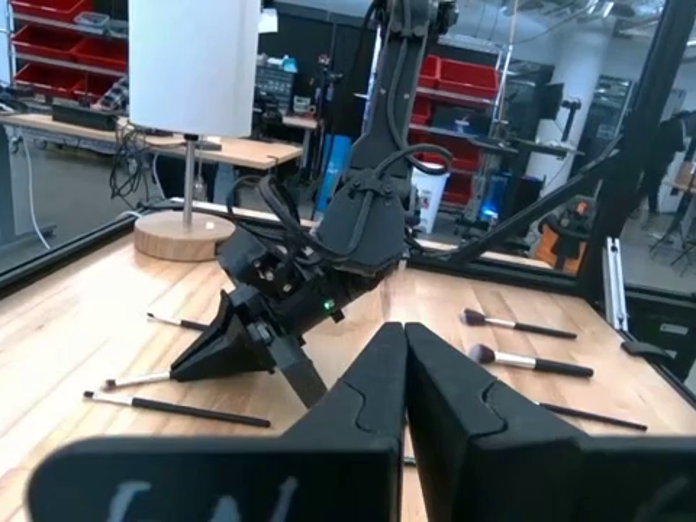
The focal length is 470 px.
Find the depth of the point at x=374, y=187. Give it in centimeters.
The point at x=374, y=187 sits about 36.7 cm away.

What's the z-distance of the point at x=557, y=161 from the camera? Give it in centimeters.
Roughly 369.2 cm from the viewpoint.

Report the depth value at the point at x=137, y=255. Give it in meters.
Somewhere near 0.629 m.

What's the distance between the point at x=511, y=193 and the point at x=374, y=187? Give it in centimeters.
About 363.8 cm.

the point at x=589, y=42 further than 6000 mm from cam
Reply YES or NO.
NO

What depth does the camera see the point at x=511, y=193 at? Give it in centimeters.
Roughly 373.3 cm.

